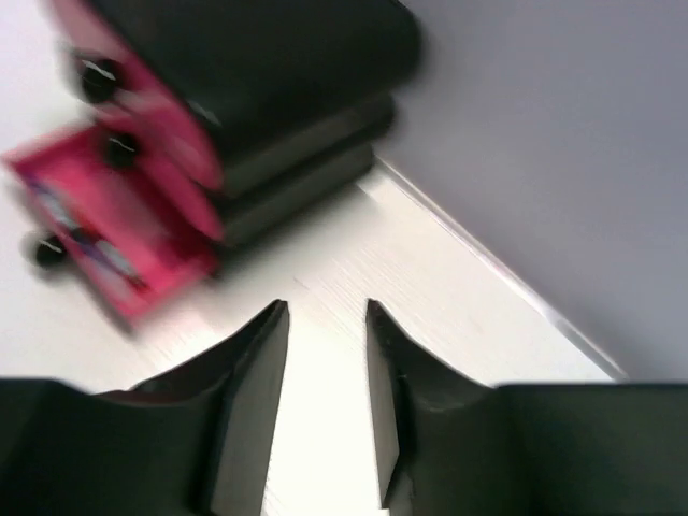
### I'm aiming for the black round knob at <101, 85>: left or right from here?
Left.

